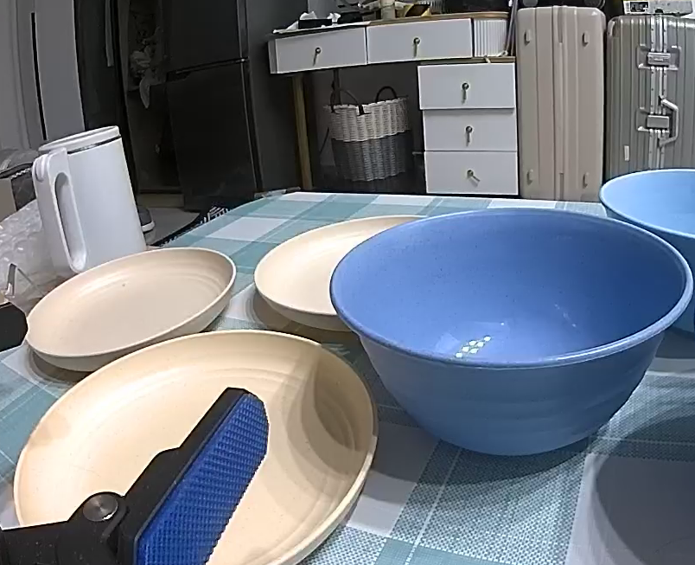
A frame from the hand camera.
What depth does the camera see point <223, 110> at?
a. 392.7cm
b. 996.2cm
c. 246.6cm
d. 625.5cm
c
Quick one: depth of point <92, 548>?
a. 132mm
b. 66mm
b
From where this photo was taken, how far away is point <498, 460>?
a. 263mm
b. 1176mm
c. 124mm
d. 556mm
a
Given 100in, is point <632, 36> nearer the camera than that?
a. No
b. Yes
b
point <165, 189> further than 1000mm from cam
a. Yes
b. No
a
